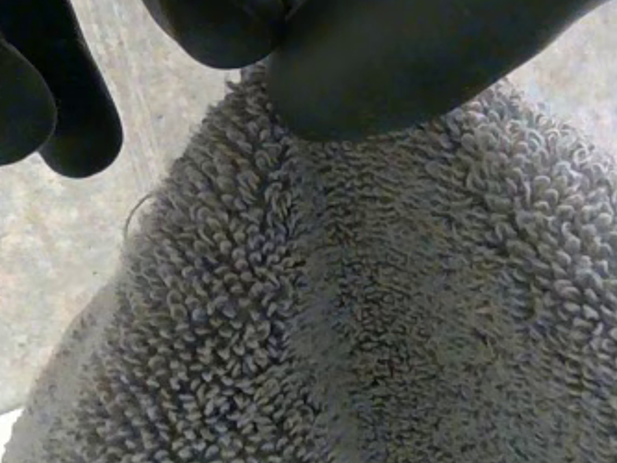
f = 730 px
Which one is farther, camera-wise: the spot at x=593, y=134 or the spot at x=17, y=186? Answer: I'd go with the spot at x=593, y=134.
For this image, determine the depth of the spot at x=91, y=2. Answer: Looks like 61.2 centimeters.
How far do you reckon the spot at x=17, y=186 is from the spot at x=56, y=176? Answer: Somewhere around 3.4 centimeters.
Along the viewing direction, how far away is the spot at x=21, y=243? Answer: Close to 59.6 centimeters.
